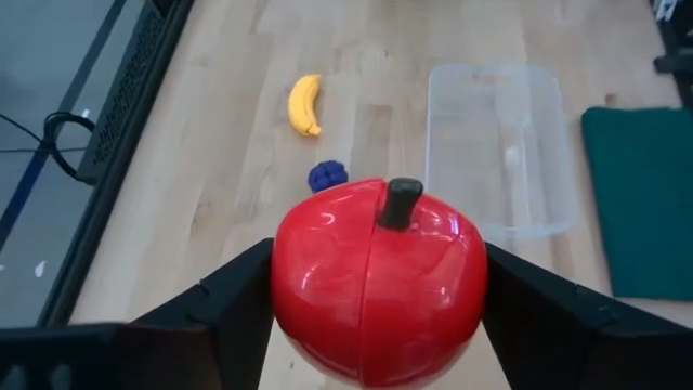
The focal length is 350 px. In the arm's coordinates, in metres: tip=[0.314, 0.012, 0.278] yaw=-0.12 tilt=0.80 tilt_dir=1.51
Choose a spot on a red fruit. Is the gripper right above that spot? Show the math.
Red fruit: at (377, 283)
Going straight down, the gripper lands at: (381, 259)
Offset right in the image: about -0.002 m
Offset up in the image: about -0.014 m
Image right, in the arm's axes = (cos(yaw), sin(yaw)) = (cos(-0.12), sin(-0.12)) = (0.993, -0.120)
Image up, in the arm's axes = (-sin(yaw), cos(yaw)) = (0.120, 0.993)
Move = offset right * image right + offset up * image up = -0.002 * (0.993, -0.120) + (-0.014) * (0.120, 0.993) = (-0.004, -0.014) m
Target = tip + move = (0.314, 0.012) + (-0.004, -0.014) = (0.310, -0.002) m
Length of the move = sqrt((-0.004)^2 + (-0.014)^2) = 0.015 m
Lined up (within 0.02 m)? 0.015 < 0.02, so yes
